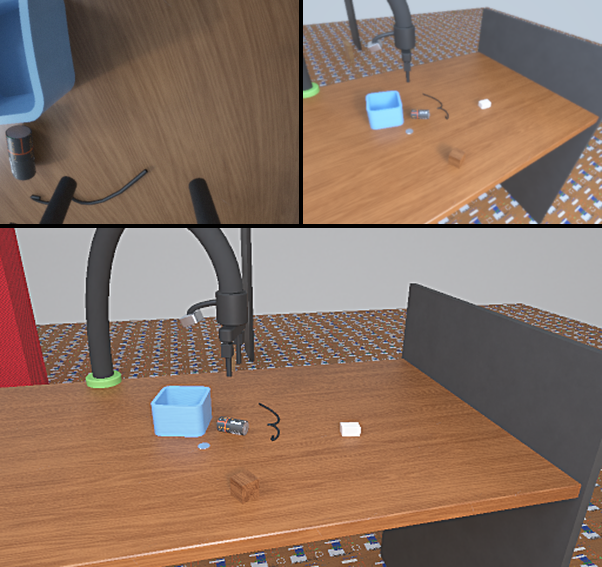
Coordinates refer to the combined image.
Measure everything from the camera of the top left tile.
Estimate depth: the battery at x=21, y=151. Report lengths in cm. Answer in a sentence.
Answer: The z-distance from the camera to the battery at x=21, y=151 is 19.5 cm.
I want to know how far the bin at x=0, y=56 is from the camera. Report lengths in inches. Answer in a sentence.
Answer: From where the picture was taken, the bin at x=0, y=56 is about 7.1 in away.
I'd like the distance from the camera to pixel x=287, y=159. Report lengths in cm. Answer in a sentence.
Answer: The z-distance from the camera to pixel x=287, y=159 is 24.1 cm.
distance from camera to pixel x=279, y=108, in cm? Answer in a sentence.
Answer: Along the camera's viewing axis, pixel x=279, y=108 is 21.1 cm out.
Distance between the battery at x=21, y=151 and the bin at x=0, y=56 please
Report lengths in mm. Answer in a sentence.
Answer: The straight-line distance between the battery at x=21, y=151 and the bin at x=0, y=56 is 110 mm.
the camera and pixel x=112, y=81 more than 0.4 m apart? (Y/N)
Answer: N
